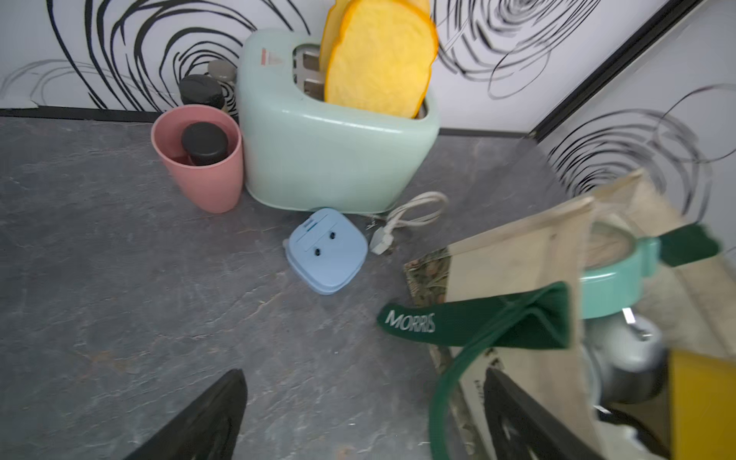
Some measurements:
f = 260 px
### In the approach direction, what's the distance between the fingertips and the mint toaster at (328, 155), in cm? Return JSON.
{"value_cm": 22.0}

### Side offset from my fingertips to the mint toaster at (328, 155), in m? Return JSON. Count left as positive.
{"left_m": 0.040}

